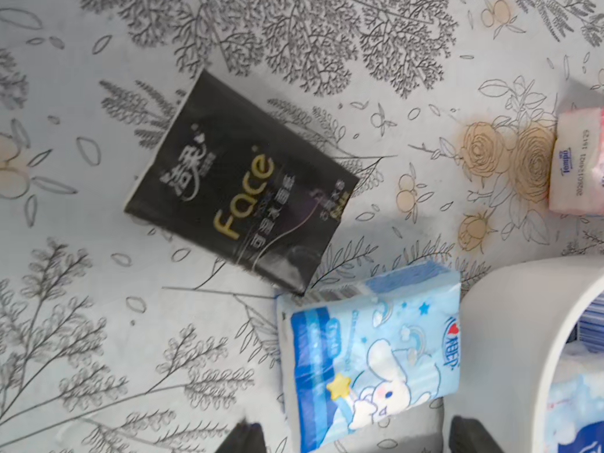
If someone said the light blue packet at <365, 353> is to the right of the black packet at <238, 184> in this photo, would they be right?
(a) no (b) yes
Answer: (b) yes
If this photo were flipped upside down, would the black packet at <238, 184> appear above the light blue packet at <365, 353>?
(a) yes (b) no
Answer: (b) no
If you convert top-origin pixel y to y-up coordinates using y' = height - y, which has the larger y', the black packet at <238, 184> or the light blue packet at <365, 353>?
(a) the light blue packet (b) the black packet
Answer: (b) the black packet
